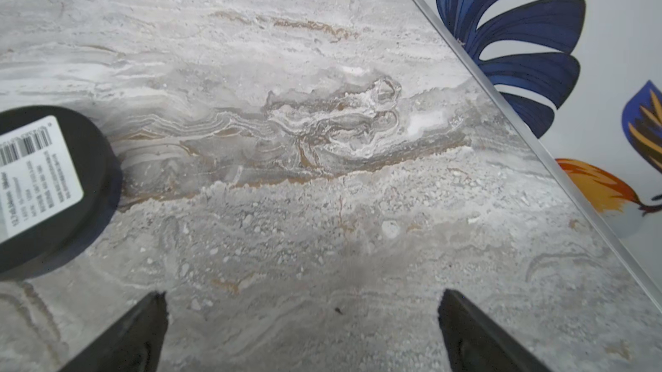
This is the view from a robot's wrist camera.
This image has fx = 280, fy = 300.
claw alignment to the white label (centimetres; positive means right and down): -12.9, -1.1
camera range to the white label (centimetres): 13.5
